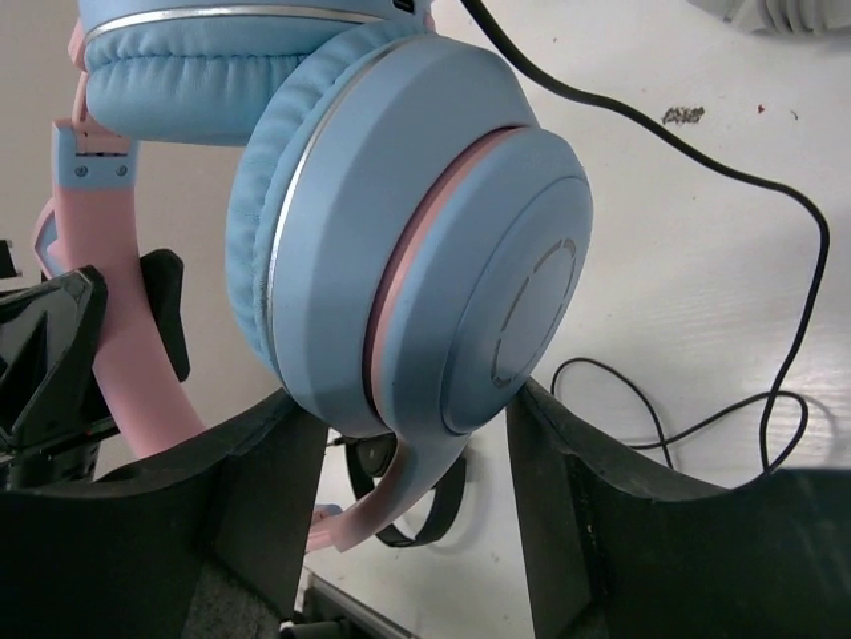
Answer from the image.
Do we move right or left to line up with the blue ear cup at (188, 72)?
left
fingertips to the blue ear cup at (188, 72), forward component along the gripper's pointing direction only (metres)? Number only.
0.018
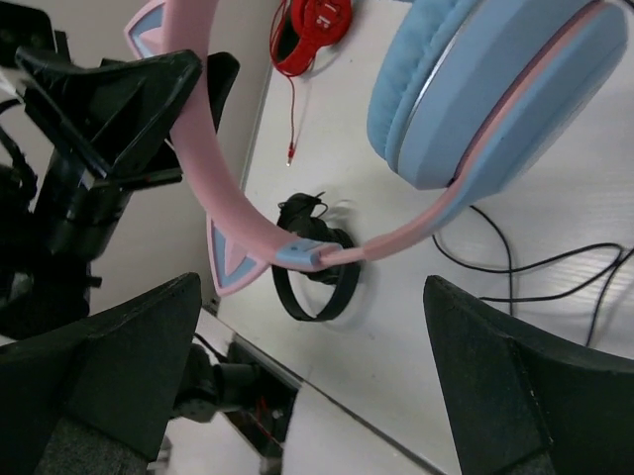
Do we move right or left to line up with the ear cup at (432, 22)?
right
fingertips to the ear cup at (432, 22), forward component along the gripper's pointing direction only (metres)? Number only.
0.033
